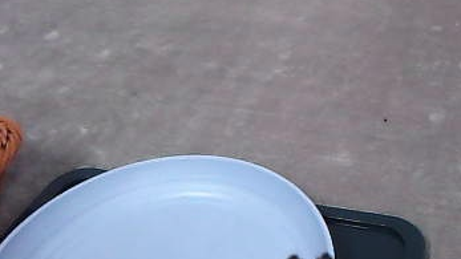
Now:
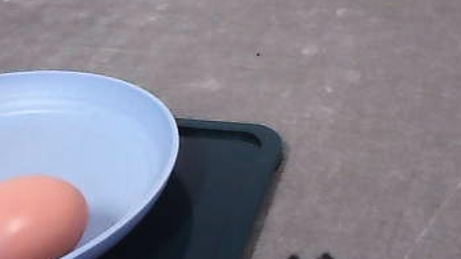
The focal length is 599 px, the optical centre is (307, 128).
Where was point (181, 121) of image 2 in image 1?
[324, 211]
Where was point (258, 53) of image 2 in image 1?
[385, 119]
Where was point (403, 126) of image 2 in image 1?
out of view
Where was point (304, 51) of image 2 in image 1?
[432, 117]
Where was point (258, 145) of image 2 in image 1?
[401, 243]
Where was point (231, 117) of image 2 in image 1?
[369, 201]
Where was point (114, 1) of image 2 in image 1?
[239, 48]
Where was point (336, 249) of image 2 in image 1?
out of view
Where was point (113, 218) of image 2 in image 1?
out of view
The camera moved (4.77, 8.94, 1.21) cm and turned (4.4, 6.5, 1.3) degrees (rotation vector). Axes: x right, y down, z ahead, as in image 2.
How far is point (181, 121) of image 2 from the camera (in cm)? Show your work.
Same point in image 1: (324, 211)
Lens distortion: small
Corrected for the turn = (324, 211) rotated by (-4.4, -6.5, -1.3) degrees = (258, 259)
Disparity in y = 259 - 121 = 138 px
Pixels from centre = 259 - 128 = 131 px
Depth = (focal length · move down - pixels from centre · move ahead) / disparity = (599 · 8.94 - 131 · 1.21) / 138 = (5355.06 - 158.51) / 138 = 5196.55 / 138 = 37.7 cm
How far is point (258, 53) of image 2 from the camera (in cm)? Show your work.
Same point in image 1: (385, 119)
Lens distortion: small
Corrected for the turn = (385, 119) rotated by (-4.4, -6.5, -1.3) degrees = (317, 164)
Disparity in y = 164 - 53 = 111 px
Pixels from centre = 164 - 128 = 36 px
Depth = (focal length · move down - pixels from centre · move ahead) / disparity = (599 · 8.94 - 36 · 1.21) / 111 = (5355.06 - 43.56) / 111 = 5311.5 / 111 = 47.9 cm
